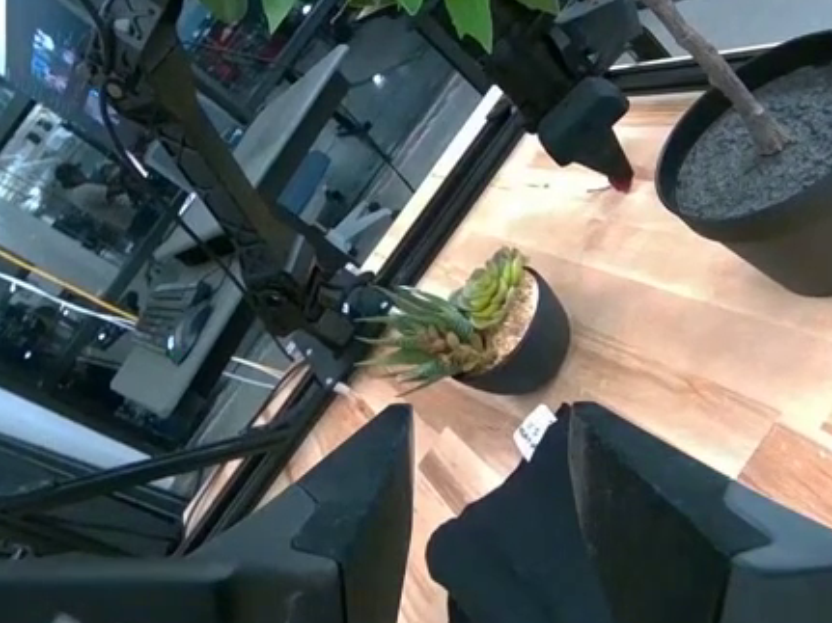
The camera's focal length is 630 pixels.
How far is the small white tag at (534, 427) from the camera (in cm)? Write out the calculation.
True size ≈ 3.7 cm
Edges: (520, 449), (548, 407)
Apparent size = √((548 - 520)² + (449 - 407)²) = 50 px
Depth = focal length × true size / apparent size = 630 × 3.7 / 50 = 46.6 cm
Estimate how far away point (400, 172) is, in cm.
356.5
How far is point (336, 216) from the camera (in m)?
3.574
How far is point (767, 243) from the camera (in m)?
0.305
